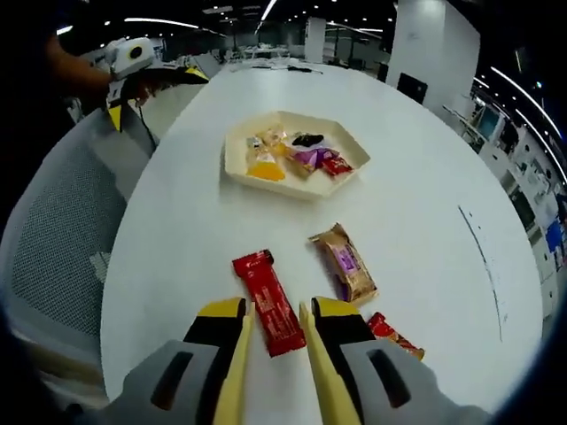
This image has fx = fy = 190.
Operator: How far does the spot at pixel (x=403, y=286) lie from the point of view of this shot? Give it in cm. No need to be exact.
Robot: 16 centimeters.
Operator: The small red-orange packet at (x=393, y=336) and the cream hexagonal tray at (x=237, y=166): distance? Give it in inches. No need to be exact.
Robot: 11 inches.
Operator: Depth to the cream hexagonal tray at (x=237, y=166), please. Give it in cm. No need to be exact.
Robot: 25 centimeters.
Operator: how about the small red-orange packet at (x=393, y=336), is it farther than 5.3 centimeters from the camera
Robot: Yes.
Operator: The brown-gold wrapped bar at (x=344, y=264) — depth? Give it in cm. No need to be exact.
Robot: 16 centimeters.
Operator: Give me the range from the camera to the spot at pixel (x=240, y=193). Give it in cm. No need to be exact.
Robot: 23 centimeters.
